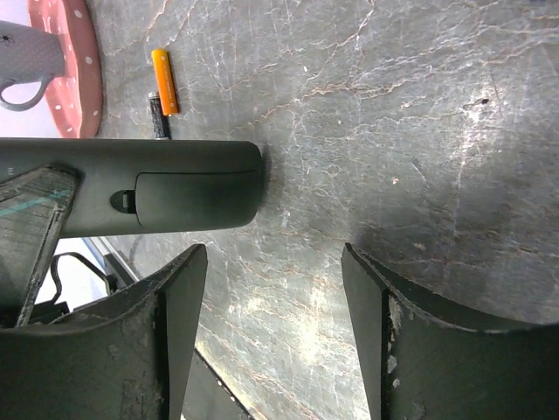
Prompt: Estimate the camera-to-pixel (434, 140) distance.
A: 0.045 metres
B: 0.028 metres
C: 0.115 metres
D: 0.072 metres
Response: C

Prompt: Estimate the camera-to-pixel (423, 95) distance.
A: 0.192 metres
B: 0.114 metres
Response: B

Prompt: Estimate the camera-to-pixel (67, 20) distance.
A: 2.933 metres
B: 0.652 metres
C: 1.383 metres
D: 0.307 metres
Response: D

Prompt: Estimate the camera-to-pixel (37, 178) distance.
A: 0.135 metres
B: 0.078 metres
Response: A

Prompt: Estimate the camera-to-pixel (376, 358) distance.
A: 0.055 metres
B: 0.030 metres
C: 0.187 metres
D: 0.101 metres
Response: D

